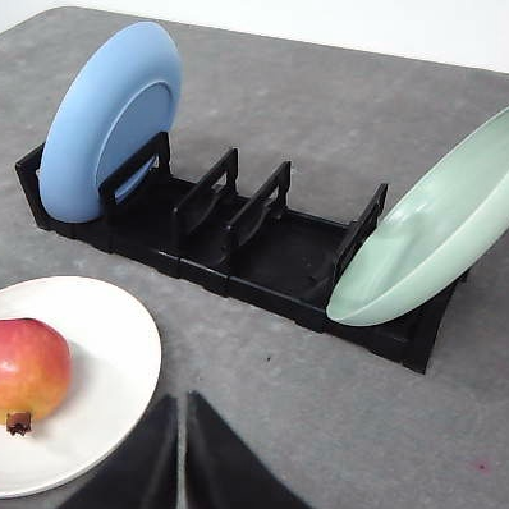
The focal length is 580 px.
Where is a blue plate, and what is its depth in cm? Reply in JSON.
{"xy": [122, 97], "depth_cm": 47.2}
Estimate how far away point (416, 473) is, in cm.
37.6
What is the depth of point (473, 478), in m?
0.369
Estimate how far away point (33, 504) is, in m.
0.393
